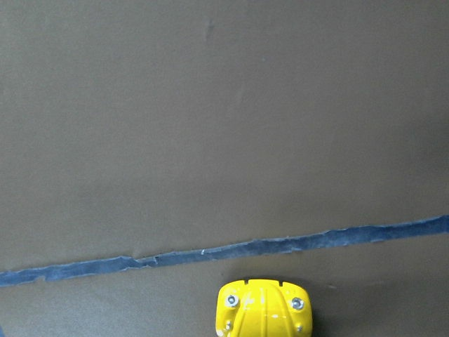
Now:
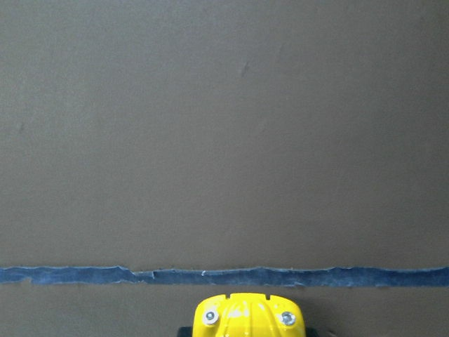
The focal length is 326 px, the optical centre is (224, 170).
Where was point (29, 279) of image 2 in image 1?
[43, 277]
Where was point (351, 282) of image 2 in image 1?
[346, 241]
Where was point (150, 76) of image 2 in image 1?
[101, 58]
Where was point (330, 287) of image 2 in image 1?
[326, 248]
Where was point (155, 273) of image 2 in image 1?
[157, 258]
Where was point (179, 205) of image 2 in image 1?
[166, 193]
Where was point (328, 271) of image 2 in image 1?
[324, 234]
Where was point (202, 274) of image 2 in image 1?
[202, 253]
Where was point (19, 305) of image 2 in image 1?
[42, 299]
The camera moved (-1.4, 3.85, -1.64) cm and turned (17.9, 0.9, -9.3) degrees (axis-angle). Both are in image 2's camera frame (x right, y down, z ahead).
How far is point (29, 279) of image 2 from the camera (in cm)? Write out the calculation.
Same point in image 1: (43, 277)
Lens distortion: small
With the camera's turn undone = (43, 277) rotated by (-17.9, -0.9, 9.3) degrees = (-20, 369)
Disparity in y = 369 - 279 = 90 px
Pixels from centre = 369 - 170 = 199 px
Depth = (focal length * move down - pixels from centre * move ahead) / disparity = (326 * 3.85 - 199 * (-1.64)) / 90 = (1255.1 - (-326.36)) / 90 = 1581.46 / 90 = 17.6 cm
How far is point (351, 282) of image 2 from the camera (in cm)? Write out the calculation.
Same point in image 1: (346, 241)
Lens distortion: small
With the camera's turn undone = (346, 241) rotated by (-17.9, -0.9, 9.3) degrees = (333, 381)
Disparity in y = 381 - 282 = 99 px
Pixels from centre = 381 - 170 = 211 px
Depth = (focal length * move down - pixels from centre * move ahead) / disparity = (326 * 3.85 - 211 * (-1.64)) / 99 = (1255.1 - (-346.04)) / 99 = 1601.14 / 99 = 16.2 cm
